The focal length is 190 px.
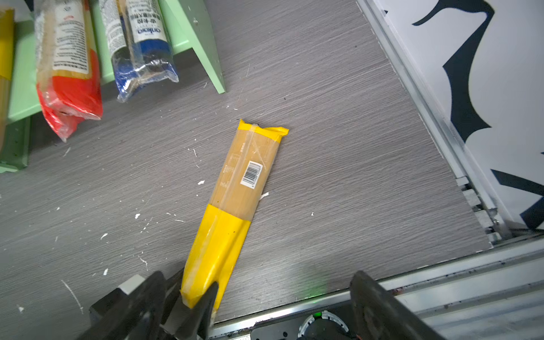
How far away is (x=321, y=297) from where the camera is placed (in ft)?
0.89

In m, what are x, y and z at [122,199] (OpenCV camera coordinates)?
(-0.266, 0.051, 0.370)

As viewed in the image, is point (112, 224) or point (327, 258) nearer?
point (327, 258)

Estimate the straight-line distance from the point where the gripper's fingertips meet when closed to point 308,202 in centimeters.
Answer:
22.4

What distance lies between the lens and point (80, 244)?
36.6 centimetres

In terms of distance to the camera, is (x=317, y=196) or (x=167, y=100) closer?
(x=317, y=196)

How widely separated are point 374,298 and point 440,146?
0.33 meters

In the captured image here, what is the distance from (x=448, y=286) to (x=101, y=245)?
555 millimetres

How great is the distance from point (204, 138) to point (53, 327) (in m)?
0.42

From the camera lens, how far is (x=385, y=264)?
0.27m

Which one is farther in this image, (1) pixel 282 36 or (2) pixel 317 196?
(1) pixel 282 36

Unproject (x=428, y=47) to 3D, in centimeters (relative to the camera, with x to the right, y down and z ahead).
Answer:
(29.2, -20.0, 32.9)

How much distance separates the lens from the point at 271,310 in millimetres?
281

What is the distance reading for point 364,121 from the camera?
315mm

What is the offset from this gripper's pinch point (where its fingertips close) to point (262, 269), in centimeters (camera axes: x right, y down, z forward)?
(0.5, 9.2, 20.1)

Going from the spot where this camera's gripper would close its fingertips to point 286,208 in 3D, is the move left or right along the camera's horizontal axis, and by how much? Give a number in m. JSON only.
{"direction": "right", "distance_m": 0.044}

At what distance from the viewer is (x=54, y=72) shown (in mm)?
230

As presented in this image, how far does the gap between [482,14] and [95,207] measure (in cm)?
67.6

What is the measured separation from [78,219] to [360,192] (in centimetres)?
52.6

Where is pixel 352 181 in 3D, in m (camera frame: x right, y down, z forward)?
(0.144, 0.016, 0.299)

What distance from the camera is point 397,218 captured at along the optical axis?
276mm

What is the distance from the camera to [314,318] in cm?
24.7

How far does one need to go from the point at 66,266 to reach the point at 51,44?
35.9 centimetres

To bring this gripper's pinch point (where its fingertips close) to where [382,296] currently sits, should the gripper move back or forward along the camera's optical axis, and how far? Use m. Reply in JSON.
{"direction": "back", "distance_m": 0.021}

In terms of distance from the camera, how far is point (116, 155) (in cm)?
39.5

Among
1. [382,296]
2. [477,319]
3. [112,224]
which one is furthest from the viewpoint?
[112,224]

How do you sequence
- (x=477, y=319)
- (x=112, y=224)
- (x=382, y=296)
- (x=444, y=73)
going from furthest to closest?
1. (x=112, y=224)
2. (x=444, y=73)
3. (x=477, y=319)
4. (x=382, y=296)
